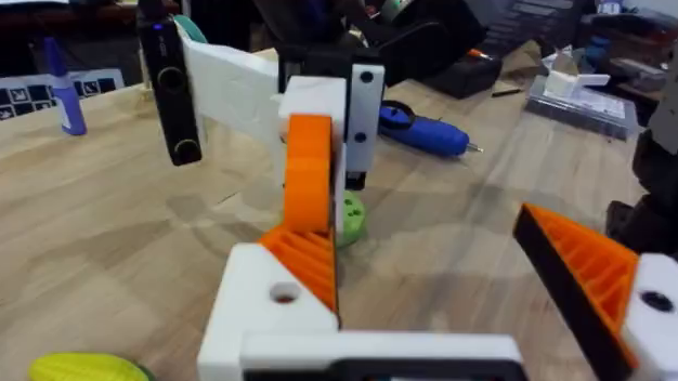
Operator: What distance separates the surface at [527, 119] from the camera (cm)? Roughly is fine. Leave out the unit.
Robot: 76
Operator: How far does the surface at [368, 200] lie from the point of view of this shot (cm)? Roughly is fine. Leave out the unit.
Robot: 48
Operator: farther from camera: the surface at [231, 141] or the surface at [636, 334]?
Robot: surface at [231, 141]
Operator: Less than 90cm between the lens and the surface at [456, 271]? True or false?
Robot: true
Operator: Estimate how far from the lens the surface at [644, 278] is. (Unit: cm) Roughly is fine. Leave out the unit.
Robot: 14
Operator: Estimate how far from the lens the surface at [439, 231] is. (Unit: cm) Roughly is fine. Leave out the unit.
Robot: 45
